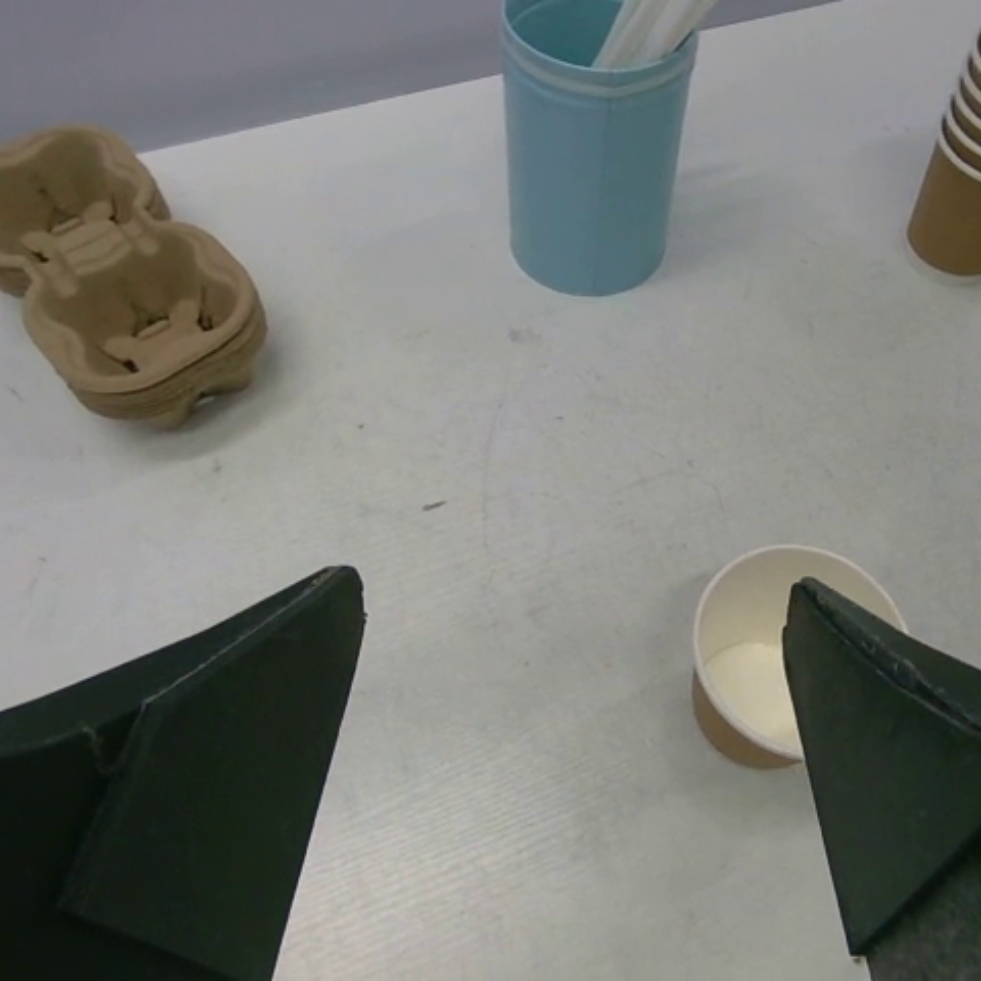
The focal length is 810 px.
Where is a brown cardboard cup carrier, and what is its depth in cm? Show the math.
Position in the image: (144, 315)
Edge pixels: (29, 332), (175, 223)
Span in the image = sqrt((175 - 29)^2 + (332 - 223)^2) = 182 px
True span: about 9.3 cm
Depth = focal length * true span / span in the image = 810 * 9.3 / 182 = 41.4 cm
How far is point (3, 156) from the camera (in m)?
0.454
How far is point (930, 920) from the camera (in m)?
0.083
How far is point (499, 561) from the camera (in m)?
0.425
